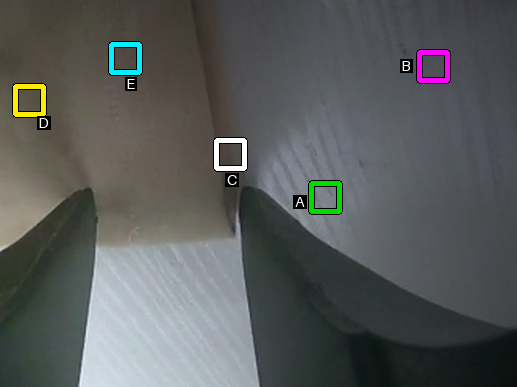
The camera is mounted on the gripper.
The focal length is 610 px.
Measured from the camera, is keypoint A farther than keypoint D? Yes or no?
Yes
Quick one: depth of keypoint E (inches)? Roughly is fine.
5
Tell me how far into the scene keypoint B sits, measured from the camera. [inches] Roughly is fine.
5
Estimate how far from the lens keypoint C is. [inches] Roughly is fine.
6
